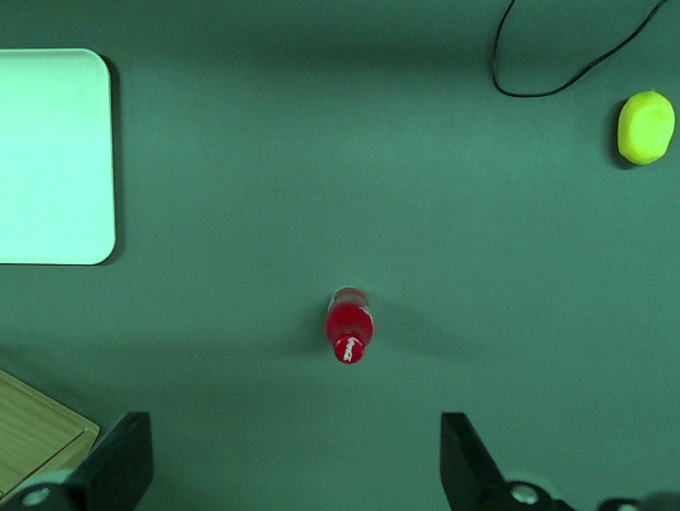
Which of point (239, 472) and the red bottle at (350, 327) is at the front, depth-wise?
That's the red bottle at (350, 327).
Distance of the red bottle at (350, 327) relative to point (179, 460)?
I'd say 357 millimetres.
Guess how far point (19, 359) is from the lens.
Looks like 643 millimetres.
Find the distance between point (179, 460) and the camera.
659 millimetres, roughly.
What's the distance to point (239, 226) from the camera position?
It's roughly 622 millimetres from the lens.
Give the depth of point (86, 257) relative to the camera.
Its depth is about 625 millimetres.
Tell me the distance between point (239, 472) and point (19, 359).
Approximately 333 millimetres.
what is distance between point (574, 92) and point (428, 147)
Approximately 187 millimetres.
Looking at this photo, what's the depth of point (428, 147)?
Estimated at 609 millimetres.
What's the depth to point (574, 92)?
It's about 601 millimetres away.
